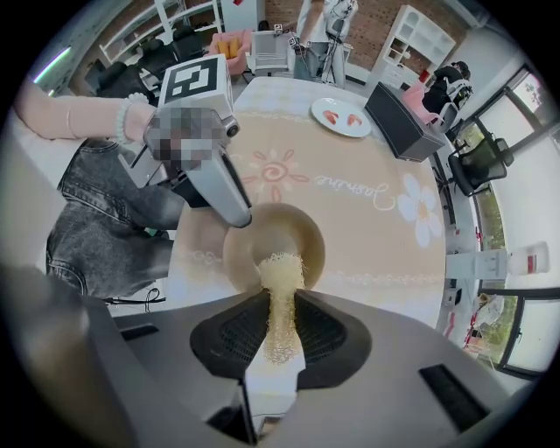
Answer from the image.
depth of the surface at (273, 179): 0.222 meters
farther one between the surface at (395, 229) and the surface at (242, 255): The surface at (395, 229)
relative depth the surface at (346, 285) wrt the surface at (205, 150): 0.090 meters
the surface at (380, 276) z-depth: 0.195 meters
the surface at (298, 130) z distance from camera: 0.250 meters
